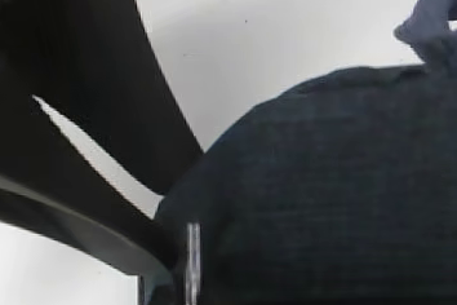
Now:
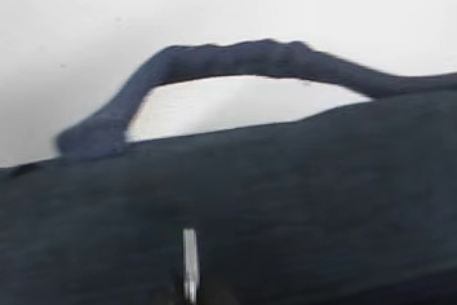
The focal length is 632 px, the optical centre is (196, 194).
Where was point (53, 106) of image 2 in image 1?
[258, 57]
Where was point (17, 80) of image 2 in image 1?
[222, 27]
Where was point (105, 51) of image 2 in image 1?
[313, 4]
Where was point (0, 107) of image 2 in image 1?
[205, 54]
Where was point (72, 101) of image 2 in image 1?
[278, 54]
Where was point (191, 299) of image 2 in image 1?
on the gripper
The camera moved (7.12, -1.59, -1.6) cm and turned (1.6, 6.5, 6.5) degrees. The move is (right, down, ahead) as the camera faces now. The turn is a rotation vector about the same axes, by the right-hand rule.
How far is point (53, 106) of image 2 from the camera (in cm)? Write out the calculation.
Match in image 1: (258, 57)
Lens distortion: small
With the camera's turn undone = (258, 57) rotated by (-1.6, -6.5, -6.5) degrees = (171, 74)
Disparity in x = 171 - 53 = 118 px
Pixels from centre = 171 - 196 = -25 px
Depth = (focal length * move right - pixels from centre * move ahead) / disparity = (632 * 7.12 - (-25) * (-1.6)) / 118 = (4499.84 - 40) / 118 = 4459.84 / 118 = 37.8 cm
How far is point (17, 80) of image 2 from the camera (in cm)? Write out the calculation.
Match in image 1: (222, 27)
Lens distortion: small
With the camera's turn undone = (222, 27) rotated by (-1.6, -6.5, -6.5) degrees = (132, 47)
Disparity in x = 132 - 17 = 115 px
Pixels from centre = 132 - 196 = -64 px
Depth = (focal length * move right - pixels from centre * move ahead) / disparity = (632 * 7.12 - (-64) * (-1.6)) / 115 = (4499.84 - 102.4) / 115 = 4397.44 / 115 = 38.2 cm
